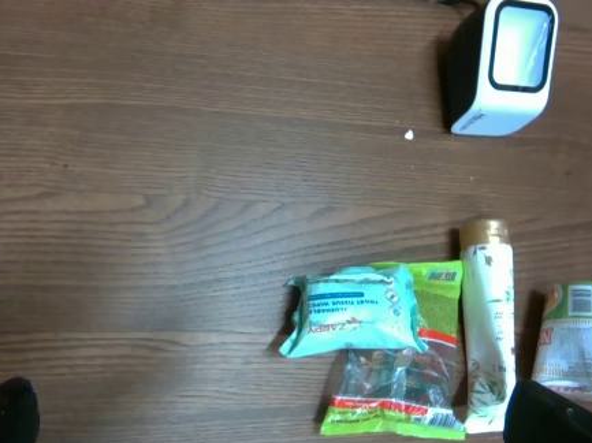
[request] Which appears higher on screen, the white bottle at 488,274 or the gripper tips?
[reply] The white bottle at 488,274 is higher in the camera image.
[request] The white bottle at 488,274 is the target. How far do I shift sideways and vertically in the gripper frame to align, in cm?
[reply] Aligning the claw with the white bottle at 488,274 in the gripper frame takes 21.9 cm to the right and 14.1 cm down.
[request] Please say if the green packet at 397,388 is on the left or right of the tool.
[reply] Right, judging by the image.
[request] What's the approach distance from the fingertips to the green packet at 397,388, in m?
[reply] 0.240 m from the fingertips.
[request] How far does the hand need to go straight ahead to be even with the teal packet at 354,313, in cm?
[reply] Still 24.7 cm.
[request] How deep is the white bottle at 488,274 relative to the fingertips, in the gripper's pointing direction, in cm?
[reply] Still 30.5 cm.
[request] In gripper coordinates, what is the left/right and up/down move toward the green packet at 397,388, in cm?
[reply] You'd move 12.3 cm to the right and 22.6 cm down.
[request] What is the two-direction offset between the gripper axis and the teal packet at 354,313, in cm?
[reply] The in-plane displacement from the gripper axis to the teal packet at 354,313 amounts to 7.8 cm to the right and 14.7 cm down.
